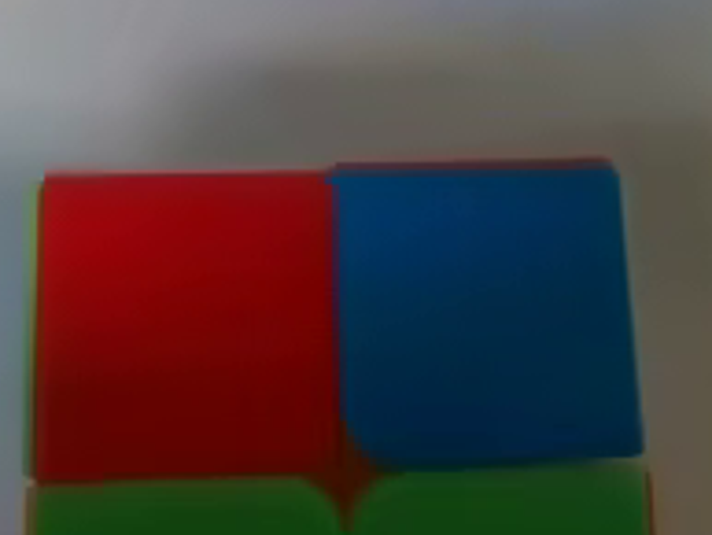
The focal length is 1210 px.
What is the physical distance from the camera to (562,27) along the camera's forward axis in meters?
0.164

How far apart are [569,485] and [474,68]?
0.239ft

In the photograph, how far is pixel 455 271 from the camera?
10.6 cm

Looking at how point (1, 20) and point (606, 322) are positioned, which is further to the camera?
point (1, 20)

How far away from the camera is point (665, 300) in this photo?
16.0 centimetres

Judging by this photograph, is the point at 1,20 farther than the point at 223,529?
Yes

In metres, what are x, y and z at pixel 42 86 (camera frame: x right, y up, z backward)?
(-0.041, 0.024, -0.155)

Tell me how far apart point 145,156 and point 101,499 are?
65mm

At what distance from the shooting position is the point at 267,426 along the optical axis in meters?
0.102

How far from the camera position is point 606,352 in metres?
0.106

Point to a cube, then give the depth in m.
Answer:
[341, 474], 0.102 m

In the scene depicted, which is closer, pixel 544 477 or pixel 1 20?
pixel 544 477

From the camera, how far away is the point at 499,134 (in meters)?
0.161

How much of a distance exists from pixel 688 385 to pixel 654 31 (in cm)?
4.8

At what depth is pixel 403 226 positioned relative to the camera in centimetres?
10.6

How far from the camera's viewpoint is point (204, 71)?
15.8 cm

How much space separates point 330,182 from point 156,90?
0.058 m

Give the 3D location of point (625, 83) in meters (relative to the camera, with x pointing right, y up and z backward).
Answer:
(0.037, 0.025, -0.163)
